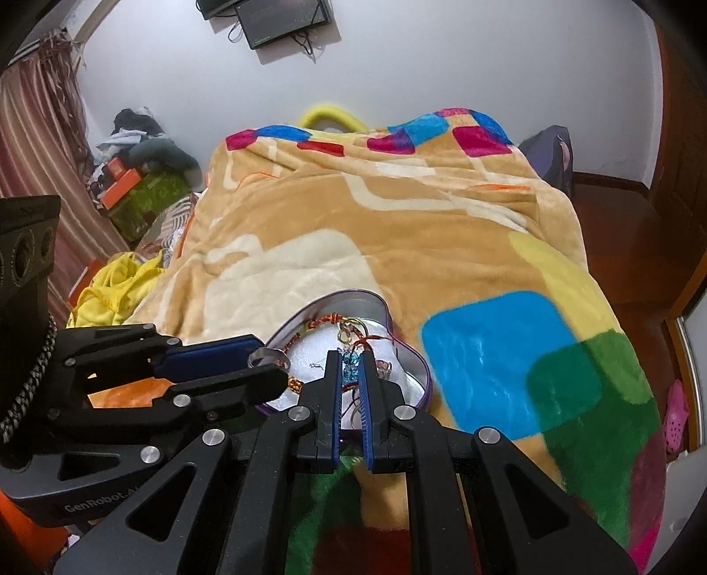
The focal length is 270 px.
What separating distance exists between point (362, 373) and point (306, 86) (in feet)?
4.609

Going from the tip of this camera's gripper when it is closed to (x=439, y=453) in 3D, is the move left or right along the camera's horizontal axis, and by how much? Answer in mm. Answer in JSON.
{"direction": "right", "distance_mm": 24}

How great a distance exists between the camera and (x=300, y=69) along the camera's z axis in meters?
0.967

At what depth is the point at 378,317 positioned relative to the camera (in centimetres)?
16.6

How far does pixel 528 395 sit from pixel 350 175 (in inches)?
11.84

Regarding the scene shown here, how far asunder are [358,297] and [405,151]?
514 mm

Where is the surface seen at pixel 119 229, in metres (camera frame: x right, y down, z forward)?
(-1.504, -0.421, 1.338)

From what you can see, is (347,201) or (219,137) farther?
(219,137)

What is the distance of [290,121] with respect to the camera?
1.202 meters

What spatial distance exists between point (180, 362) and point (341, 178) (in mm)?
277

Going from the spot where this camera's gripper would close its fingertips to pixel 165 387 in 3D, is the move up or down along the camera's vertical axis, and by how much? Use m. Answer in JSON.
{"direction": "down", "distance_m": 0.045}

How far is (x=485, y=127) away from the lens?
1.522 feet

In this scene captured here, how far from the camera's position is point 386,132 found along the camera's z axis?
0.621 metres

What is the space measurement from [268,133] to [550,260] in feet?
2.164

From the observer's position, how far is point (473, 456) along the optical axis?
6.0 centimetres

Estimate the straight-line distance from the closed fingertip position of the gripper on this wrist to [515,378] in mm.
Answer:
99

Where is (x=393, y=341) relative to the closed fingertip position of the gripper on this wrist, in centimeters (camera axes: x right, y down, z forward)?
(2.6, -1.0, 1.7)

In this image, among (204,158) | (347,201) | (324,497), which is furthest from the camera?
(204,158)

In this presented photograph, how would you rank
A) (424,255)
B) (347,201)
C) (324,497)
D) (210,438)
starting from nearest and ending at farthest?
(210,438)
(324,497)
(424,255)
(347,201)

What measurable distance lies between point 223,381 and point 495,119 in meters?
1.471

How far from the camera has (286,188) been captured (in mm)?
320

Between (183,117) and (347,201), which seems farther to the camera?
(183,117)

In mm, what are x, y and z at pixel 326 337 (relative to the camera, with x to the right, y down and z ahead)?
(-11, 29, 175)

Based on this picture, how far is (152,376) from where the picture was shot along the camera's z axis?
0.112 metres

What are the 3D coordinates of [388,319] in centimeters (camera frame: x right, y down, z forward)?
(2.5, 1.5, 15.6)

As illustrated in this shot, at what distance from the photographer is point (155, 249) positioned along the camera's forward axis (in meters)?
0.879
